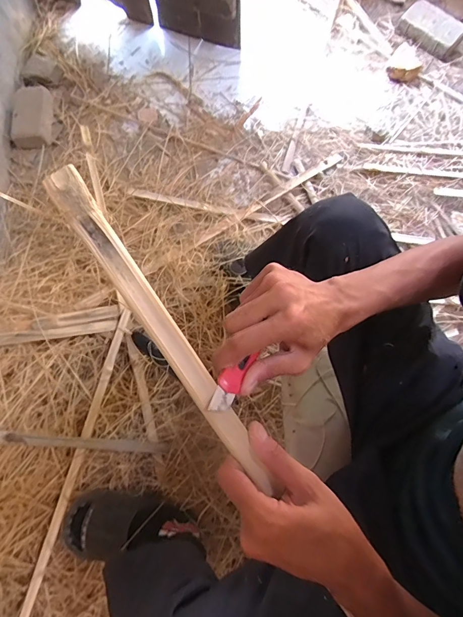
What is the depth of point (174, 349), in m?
0.276
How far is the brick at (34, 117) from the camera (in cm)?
118.6
